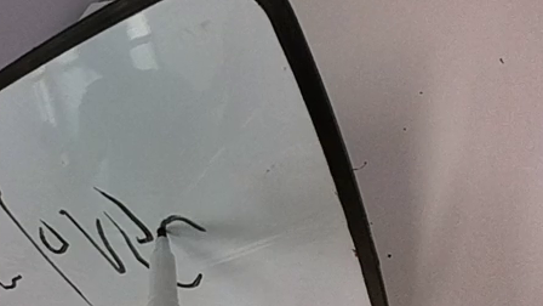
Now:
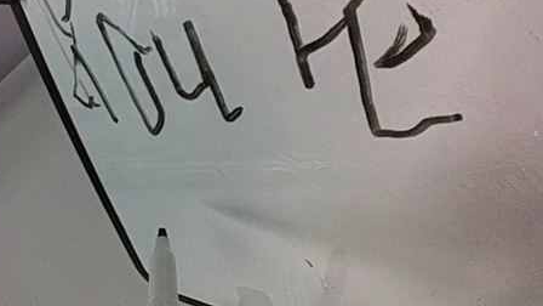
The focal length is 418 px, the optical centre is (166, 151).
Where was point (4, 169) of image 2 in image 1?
out of view
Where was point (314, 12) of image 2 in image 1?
out of view
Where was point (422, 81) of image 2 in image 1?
[3, 270]
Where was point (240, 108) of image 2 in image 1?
out of view
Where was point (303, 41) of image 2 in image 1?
out of view
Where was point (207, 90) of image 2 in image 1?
out of view
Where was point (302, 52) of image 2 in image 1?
out of view
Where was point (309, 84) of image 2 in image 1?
out of view
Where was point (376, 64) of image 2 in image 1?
out of view
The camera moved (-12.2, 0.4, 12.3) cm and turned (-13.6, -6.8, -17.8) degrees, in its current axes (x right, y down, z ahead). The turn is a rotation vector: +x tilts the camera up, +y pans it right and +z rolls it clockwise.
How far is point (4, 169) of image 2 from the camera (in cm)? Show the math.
Same point in image 1: out of view, so can't triangulate
Depth ~ 39.9 cm
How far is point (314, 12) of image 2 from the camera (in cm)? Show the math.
Same point in image 1: out of view, so can't triangulate
Depth ~ 8.8 cm
